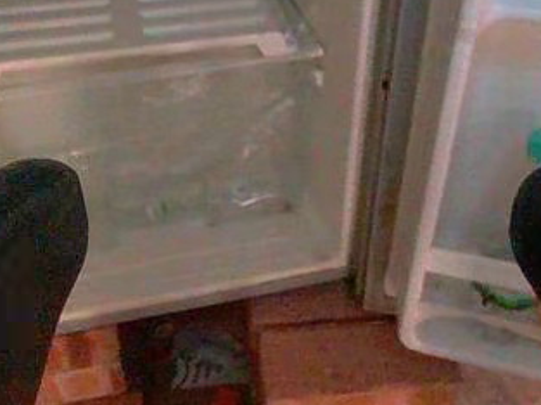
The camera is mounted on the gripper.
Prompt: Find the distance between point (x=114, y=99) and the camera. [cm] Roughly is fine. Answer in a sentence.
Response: The depth of point (x=114, y=99) is 65 centimetres.

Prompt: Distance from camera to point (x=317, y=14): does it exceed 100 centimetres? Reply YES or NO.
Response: NO

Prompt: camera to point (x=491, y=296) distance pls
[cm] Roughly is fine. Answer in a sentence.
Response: Point (x=491, y=296) is at a depth of 56 centimetres.

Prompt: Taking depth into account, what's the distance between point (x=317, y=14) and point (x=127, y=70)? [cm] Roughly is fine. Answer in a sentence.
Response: In the real scene, point (x=317, y=14) and point (x=127, y=70) are separated by 18 centimetres, point to point.

